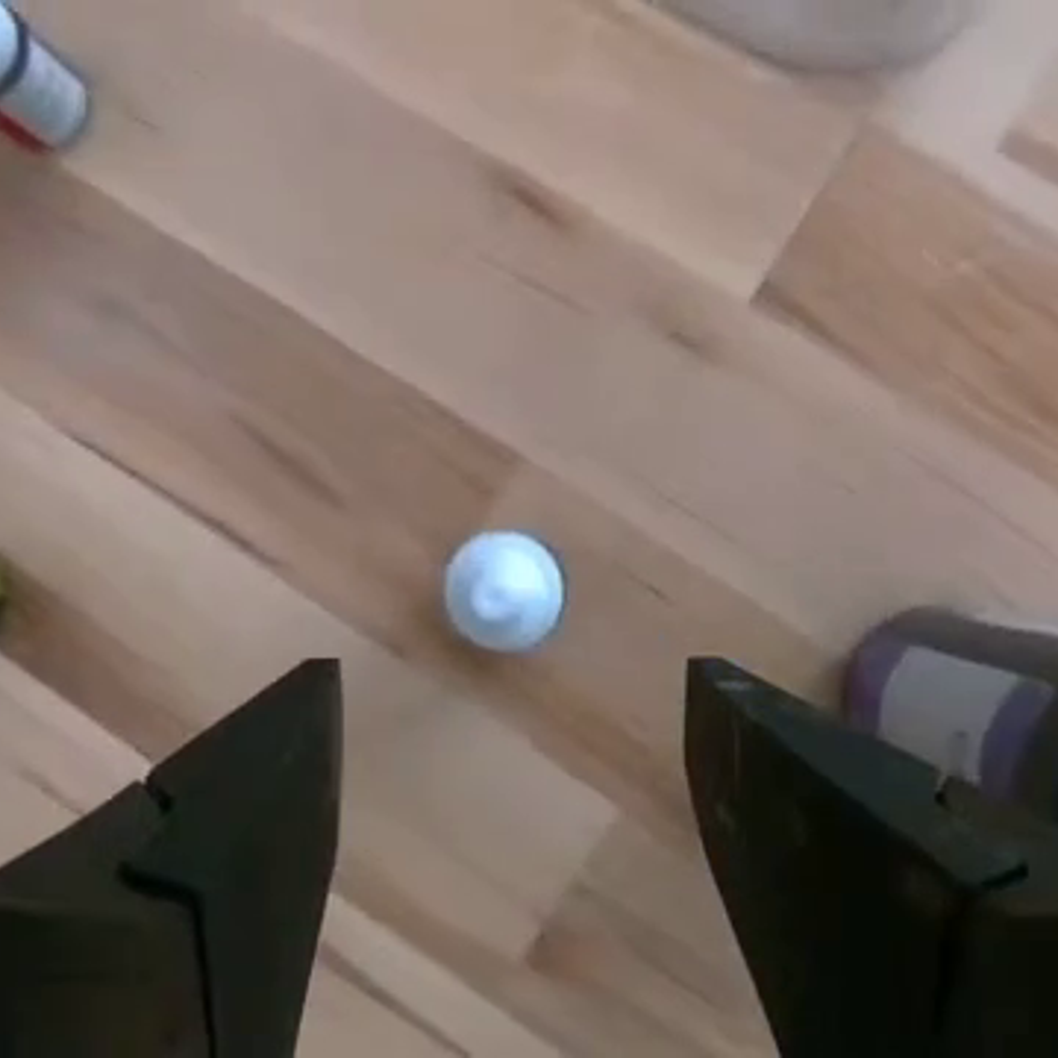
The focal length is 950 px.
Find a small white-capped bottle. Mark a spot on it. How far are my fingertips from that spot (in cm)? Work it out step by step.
Where the fingertips would meet: pixel (516, 694), depth ≈ 10.9 cm
Small white-capped bottle: pixel (504, 589), depth ≈ 13.1 cm
Ahead = object depth - fingertip depth = 13.1 - 10.9 = 2.2 cm
Right of the fingertips ≈ 0.0 cm
Down from the fingertips ≈ -1.1 cm
Total distance = sqrt(ahead^2 + right^2 + down^2) = sqrt(2.2^2 + 0.0^2 + (-1.1)^2) = 2.5 cm
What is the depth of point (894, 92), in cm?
16.5
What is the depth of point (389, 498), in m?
0.177
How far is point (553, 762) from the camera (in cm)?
17.2
